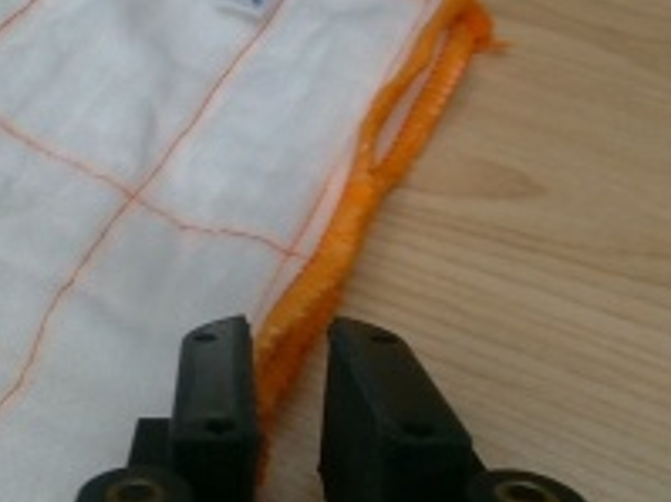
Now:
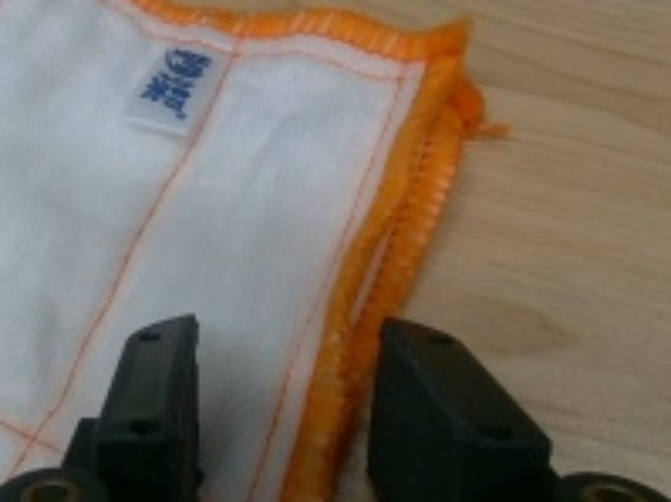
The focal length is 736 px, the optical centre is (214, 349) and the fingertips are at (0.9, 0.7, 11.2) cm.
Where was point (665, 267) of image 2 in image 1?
[622, 150]
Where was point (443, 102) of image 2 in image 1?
[458, 16]
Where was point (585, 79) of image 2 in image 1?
[574, 17]
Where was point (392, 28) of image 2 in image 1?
out of view
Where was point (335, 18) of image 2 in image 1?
out of view
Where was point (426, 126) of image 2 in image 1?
[444, 33]
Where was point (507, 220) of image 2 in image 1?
[502, 109]
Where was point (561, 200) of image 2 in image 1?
[546, 99]
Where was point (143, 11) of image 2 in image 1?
out of view
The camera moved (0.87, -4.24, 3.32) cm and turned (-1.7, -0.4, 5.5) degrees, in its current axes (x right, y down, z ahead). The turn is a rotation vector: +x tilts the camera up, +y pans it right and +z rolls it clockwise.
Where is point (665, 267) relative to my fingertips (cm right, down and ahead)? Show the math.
In image 1: (622, 150)
Lens distortion: small
With the camera's turn undone = (622, 150) rotated by (1.7, 0.4, -5.5) degrees = (610, 86)
Disparity in y = 86 - 267 = -181 px
Pixels from centre = 86 - 349 = -263 px
Depth = (focal length * move down - pixels from centre * move ahead) / disparity = (736 * (-4.24) - (-263) * 3.32) / (-181) = (-3120.64 - (-873.16)) / (-181) = -2247.48 / (-181) = 12.4 cm
Right of the camera = (x - centre x) * depth / focal length = (665 - 214) * 12.4 / 736 = 7.6 cm
Down from the camera = (y - centre y) * depth / focal length = (267 - 349) * 12.4 / 736 = -1.4 cm
Offset = (right, down, depth) - fingertips = (7.6, -1.4, 12.4) - (0.9, 0.7, 11.2) = (6.7, -2.1, 1.2) cm
Between the fingers? no
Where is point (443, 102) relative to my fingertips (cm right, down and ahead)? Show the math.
In image 1: (458, 16)
Lens distortion: small
With the camera's turn undone = (458, 16) rotated by (1.7, 0.4, -5.5) degrees = (433, -34)
Disparity in y = -34 - 102 = -136 px
Pixels from centre = -34 - 349 = -383 px
Depth = (focal length * move down - pixels from centre * move ahead) / disparity = (736 * (-4.24) - (-383) * 3.32) / (-136) = (-3120.64 - (-1271.56)) / (-136) = -1849.08 / (-136) = 13.6 cm
Right of the camera = (x - centre x) * depth / focal length = (443 - 214) * 13.6 / 736 = 4.2 cm
Down from the camera = (y - centre y) * depth / focal length = (102 - 349) * 13.6 / 736 = -4.6 cm
Offset = (right, down, depth) - fingertips = (4.2, -4.6, 13.6) - (0.9, 0.7, 11.2) = (3.3, -5.3, 2.4) cm
Between the fingers? no
